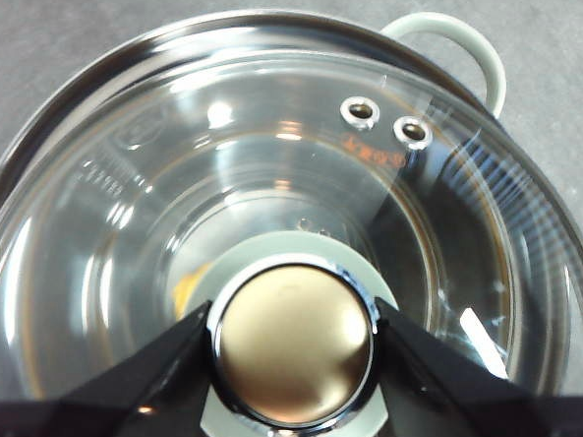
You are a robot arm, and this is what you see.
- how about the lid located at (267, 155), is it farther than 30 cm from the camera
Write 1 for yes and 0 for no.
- 0
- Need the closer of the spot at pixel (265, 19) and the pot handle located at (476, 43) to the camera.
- The spot at pixel (265, 19)
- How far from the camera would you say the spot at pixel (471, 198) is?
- Approximately 16.6 cm
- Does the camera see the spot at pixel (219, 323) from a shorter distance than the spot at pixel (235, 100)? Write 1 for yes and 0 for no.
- 1
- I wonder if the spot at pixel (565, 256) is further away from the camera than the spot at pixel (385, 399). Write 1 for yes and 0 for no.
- 1
